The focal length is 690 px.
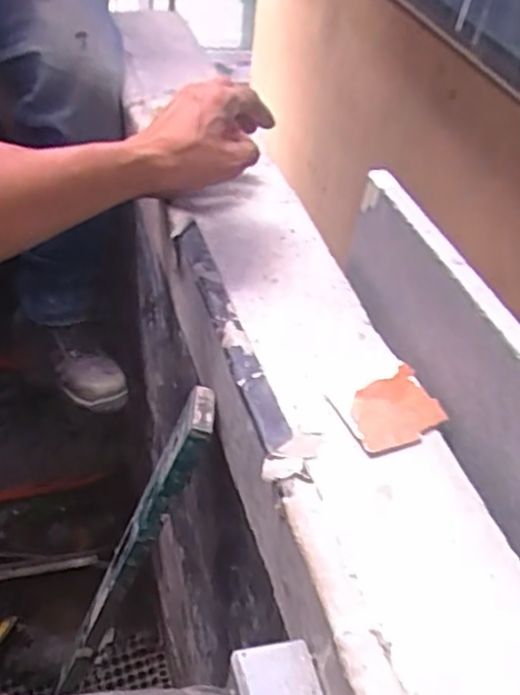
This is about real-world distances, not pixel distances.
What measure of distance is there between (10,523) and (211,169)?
1.453 m

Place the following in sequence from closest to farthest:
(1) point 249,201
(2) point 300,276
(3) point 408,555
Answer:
(3) point 408,555 < (2) point 300,276 < (1) point 249,201

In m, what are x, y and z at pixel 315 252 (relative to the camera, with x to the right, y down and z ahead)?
(0.057, -0.097, 0.741)

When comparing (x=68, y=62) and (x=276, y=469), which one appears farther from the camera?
(x=68, y=62)

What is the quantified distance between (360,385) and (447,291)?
0.101 metres

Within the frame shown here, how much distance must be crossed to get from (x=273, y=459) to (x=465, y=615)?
170 millimetres

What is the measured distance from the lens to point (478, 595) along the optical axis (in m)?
0.450

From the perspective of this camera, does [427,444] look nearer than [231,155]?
Yes

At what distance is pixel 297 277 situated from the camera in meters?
0.705

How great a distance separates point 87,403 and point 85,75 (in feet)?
1.663

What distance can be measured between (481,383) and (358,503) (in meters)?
0.129

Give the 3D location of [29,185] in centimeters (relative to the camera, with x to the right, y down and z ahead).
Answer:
(-16.0, -11.1, 48.8)

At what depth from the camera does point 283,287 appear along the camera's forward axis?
69.4 centimetres

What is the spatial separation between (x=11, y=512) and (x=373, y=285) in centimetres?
141.9

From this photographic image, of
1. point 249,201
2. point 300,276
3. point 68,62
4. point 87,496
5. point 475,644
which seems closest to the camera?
point 475,644

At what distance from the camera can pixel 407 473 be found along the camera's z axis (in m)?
0.524

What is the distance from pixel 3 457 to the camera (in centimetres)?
179.3

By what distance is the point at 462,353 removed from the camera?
0.549 m

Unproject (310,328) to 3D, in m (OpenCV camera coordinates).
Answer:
(0.047, -0.016, 0.652)

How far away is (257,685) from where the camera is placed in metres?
0.452

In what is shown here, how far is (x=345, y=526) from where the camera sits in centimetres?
48.2

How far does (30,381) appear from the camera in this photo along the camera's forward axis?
155.1 cm

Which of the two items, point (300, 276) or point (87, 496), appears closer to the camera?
point (300, 276)
